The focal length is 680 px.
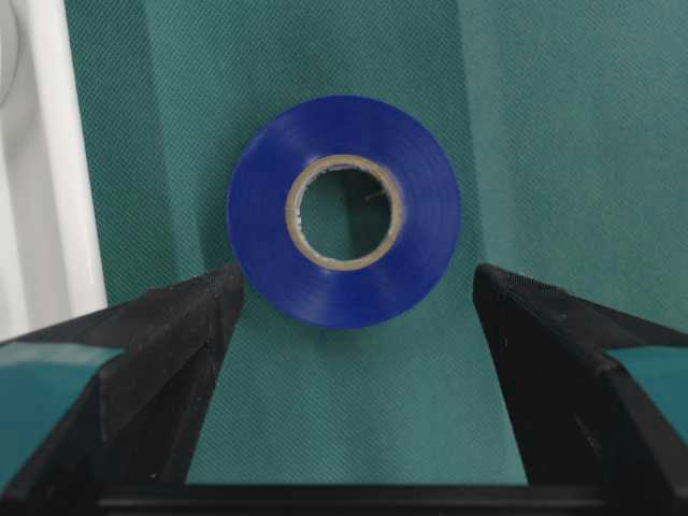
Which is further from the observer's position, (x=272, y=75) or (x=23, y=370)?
(x=272, y=75)

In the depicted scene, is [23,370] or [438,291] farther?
[438,291]

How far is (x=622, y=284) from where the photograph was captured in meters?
0.236

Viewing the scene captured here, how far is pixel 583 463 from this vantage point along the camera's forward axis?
11.2 cm

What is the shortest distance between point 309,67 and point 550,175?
9.1 centimetres

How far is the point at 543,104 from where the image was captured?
9.28 inches

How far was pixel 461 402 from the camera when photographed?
0.236 meters

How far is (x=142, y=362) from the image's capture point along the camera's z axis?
0.375 ft

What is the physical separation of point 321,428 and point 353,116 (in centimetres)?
10.6

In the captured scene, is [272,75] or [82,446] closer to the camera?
[82,446]

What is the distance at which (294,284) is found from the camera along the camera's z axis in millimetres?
219

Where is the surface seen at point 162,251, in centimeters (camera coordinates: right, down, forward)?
(-5.9, -0.1, 23.6)

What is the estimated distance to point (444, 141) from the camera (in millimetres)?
236

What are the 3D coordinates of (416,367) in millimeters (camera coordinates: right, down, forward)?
(29, 39, 236)

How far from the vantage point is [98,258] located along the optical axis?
19.7 cm

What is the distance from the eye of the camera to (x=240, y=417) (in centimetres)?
23.6

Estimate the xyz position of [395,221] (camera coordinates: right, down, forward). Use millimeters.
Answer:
(20, -10, 218)

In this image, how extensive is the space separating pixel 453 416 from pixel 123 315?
0.476ft

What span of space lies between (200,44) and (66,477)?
0.177 m

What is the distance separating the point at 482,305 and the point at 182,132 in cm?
12.8

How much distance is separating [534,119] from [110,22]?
5.93 inches
